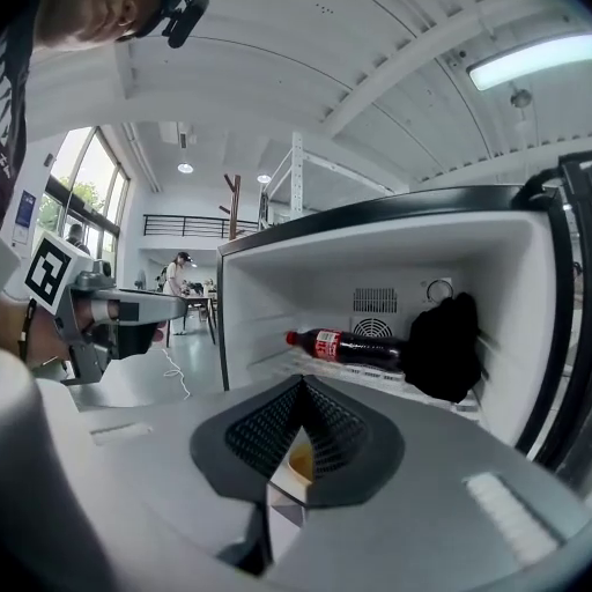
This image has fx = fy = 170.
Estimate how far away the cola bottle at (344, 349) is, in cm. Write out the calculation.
Physical size ~ 5.6 cm
Edge pixels: (342, 363), (347, 332)
Apparent size = sqrt((347 - 342)**2 + (363 - 332)**2) = 31 px
Depth = focal length * physical size / apparent size = 170 * 5.6 / 31 = 30.7 cm
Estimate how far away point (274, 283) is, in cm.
35.0
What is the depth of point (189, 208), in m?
5.326
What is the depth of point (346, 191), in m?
1.119
